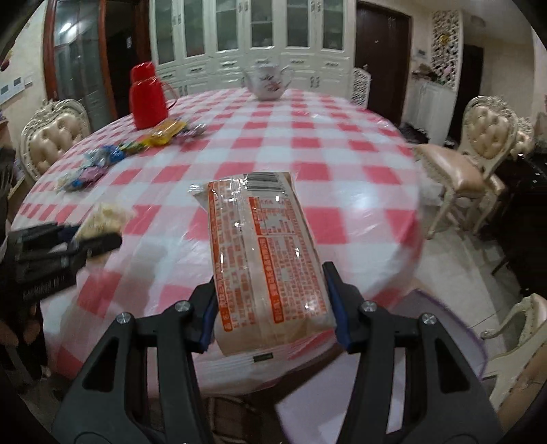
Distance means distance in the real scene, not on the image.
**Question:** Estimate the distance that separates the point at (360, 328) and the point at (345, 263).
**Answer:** 11.2 cm

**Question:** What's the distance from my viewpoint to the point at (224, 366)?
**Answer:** 11.3 cm

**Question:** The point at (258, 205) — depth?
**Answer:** 11.5 cm

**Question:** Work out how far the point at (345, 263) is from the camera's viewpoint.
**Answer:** 17.6 cm

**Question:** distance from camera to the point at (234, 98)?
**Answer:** 76.0 cm

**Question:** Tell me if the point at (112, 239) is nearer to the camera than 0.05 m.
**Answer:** No

